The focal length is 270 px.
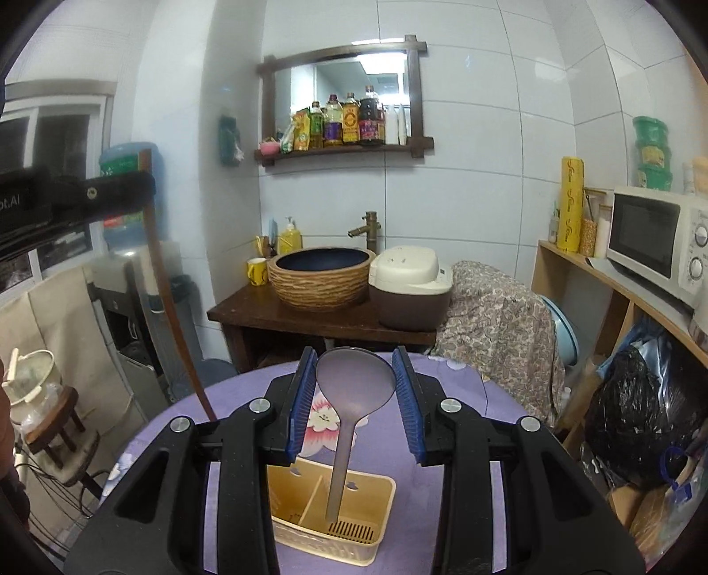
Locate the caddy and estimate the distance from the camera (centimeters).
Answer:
(364,508), 21.9 centimeters

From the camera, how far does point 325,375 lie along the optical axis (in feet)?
0.376

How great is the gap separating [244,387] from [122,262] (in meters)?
0.621

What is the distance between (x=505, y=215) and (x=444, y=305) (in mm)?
599

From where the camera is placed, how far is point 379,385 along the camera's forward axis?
0.111 meters

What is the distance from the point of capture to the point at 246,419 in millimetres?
69

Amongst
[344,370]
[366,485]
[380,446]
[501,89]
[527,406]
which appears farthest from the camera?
[501,89]

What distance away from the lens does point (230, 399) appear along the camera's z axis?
0.474m

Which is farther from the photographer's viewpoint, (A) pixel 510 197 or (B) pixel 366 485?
(A) pixel 510 197

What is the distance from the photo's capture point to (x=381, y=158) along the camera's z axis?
3.377 ft

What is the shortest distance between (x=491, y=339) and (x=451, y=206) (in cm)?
60.1

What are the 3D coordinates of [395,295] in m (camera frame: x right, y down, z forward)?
(0.104, 0.025, 0.685)

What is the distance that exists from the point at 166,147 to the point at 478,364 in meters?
1.305

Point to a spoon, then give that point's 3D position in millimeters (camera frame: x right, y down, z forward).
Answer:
(352, 397), at (-1, 48, 110)

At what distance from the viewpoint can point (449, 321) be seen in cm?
76.3

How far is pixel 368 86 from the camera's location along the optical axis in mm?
858

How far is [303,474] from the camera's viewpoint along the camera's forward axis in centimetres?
22.1

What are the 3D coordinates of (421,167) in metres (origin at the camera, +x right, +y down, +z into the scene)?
(0.272, -0.477, 1.007)

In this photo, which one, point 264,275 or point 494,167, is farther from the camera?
point 264,275
